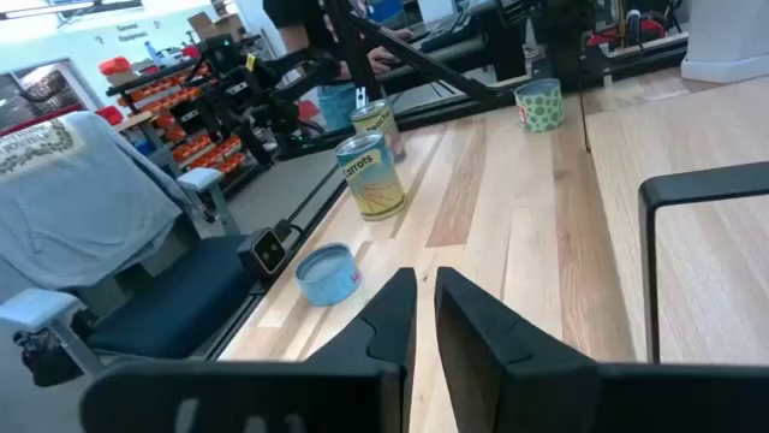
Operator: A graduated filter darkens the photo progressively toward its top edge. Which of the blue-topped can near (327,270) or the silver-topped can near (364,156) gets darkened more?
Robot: the silver-topped can
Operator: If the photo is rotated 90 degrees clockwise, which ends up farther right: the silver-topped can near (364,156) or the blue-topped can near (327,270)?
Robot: the silver-topped can
